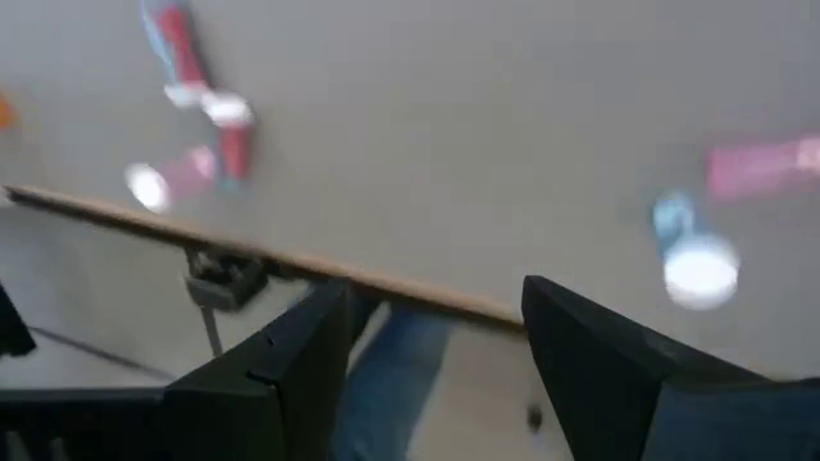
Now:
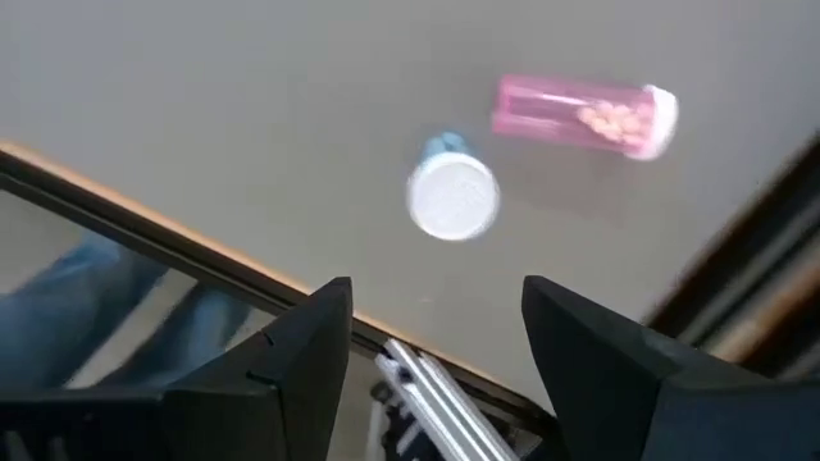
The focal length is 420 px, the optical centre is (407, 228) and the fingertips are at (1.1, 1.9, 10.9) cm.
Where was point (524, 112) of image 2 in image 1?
[740, 174]
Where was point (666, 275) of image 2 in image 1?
out of view
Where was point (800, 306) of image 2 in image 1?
out of view
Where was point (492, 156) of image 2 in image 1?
[718, 214]
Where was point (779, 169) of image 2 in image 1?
out of view
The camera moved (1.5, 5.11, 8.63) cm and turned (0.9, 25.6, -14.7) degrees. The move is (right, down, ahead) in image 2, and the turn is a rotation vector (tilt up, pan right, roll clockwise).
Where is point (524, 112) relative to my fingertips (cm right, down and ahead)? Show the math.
Same point in image 1: (740, 174)
Lens distortion: small
Without the rotation = (740, 174) rotated by (-0.9, -25.6, 14.7) degrees = (505, 239)
Disparity in y = 239 - 112 = 127 px
Pixels from centre = 239 - 228 = 11 px
Depth = (focal length · move down - pixels from centre · move ahead) / disparity = (420 · 5.11 - 11 · 8.63) / 127 = (2146.2 - 94.93) / 127 = 2051.27 / 127 = 16.2 cm
Right of the camera = (x - centre x) · depth / focal length = (524 - 407) · 16.2 / 420 = 4.5 cm
Down from the camera = (y - centre y) · depth / focal length = (112 - 228) · 16.2 / 420 = -4.5 cm
Offset = (right, down, depth) - fingertips = (4.5, -4.5, 16.2) - (1.1, 1.9, 10.9) = (3.4, -6.4, 5.3) cm
Between the fingers? no
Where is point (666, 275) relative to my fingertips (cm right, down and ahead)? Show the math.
Same point in image 1: out of view, so can't triangulate
Depth by eye ≈ 18.7 cm
Right of the camera ≈ 11.7 cm
Down from the camera ≈ 2.1 cm
Offset = (right, down, depth) - fingertips = (11.7, 2.1, 18.7) - (1.1, 1.9, 10.9) = (10.6, 0.2, 7.8) cm
Between the fingers? no
